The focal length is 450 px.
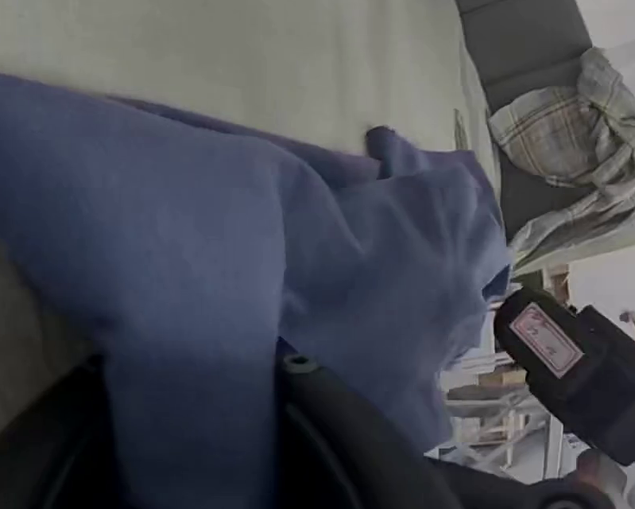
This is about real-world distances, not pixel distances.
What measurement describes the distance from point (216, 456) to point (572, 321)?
0.633 ft

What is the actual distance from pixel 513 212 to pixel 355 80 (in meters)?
0.637

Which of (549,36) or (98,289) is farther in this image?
(549,36)

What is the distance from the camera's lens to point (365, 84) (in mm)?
299

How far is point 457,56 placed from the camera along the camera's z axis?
766 millimetres

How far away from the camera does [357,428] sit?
79 mm

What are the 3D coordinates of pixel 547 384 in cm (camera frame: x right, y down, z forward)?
(11.6, 6.9, 21.2)

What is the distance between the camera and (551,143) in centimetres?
77.3

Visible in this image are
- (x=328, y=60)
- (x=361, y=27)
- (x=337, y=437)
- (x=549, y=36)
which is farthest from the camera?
(x=549, y=36)

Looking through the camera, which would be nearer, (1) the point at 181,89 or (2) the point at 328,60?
(1) the point at 181,89

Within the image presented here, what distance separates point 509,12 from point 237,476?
961 mm

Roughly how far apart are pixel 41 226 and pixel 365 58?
0.922 feet

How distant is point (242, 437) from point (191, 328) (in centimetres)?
2.6

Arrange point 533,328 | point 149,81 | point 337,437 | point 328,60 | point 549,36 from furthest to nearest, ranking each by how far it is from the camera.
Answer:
point 549,36 > point 328,60 > point 533,328 > point 149,81 > point 337,437

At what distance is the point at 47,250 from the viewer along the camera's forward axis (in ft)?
0.261

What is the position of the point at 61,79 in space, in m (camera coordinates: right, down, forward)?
(-0.058, -0.039, 0.087)

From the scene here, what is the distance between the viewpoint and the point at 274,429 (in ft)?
0.304

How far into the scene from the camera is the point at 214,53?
0.144 metres

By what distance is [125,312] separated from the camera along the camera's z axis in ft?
0.278

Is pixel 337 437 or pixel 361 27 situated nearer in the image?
pixel 337 437

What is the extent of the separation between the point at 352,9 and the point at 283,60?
0.480 feet

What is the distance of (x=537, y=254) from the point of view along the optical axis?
80.9 centimetres

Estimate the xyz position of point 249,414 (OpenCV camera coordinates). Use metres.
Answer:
(-0.012, 0.034, 0.092)
